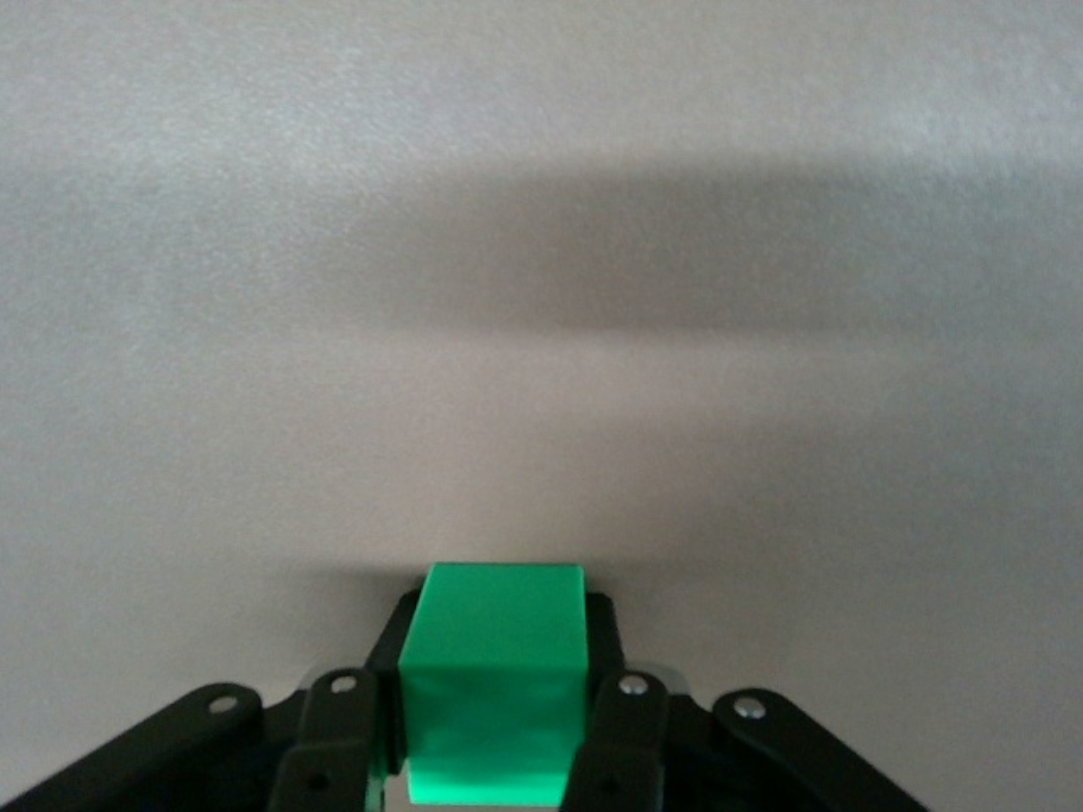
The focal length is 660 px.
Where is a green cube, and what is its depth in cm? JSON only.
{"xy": [496, 680], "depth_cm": 11.5}
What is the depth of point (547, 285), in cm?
12.6
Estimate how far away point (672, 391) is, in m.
0.131
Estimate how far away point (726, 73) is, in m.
0.114
